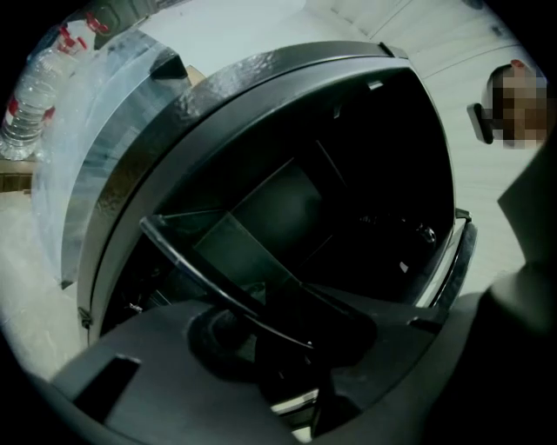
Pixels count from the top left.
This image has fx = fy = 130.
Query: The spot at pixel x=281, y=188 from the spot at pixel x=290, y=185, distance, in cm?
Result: 2.6
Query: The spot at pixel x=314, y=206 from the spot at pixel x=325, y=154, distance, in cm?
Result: 16.2
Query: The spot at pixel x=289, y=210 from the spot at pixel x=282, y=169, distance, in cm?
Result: 11.8
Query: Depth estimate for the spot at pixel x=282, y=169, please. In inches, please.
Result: 13.6
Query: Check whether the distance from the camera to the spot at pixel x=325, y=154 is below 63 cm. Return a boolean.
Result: true
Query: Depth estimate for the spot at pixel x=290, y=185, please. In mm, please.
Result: 359
